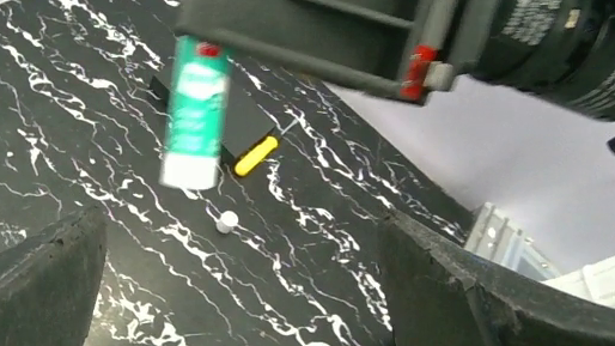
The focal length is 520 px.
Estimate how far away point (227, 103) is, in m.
0.726
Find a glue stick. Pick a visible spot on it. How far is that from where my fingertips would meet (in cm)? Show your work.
Where the fingertips would meet: pixel (238, 212), depth ≈ 14.9 cm
Glue stick: pixel (201, 73), depth ≈ 18.5 cm
Ahead = object depth − fingertip depth = 18.5 − 14.9 = 3.6 cm
Right of the fingertips ≈ -1.4 cm
Down from the fingertips ≈ -4.5 cm
Total distance = √(ahead² + right² + down²) = √(3.6² + (-1.4)² + (-4.5)²) = 5.9 cm
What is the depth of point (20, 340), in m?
0.091
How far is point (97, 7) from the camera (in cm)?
75.7
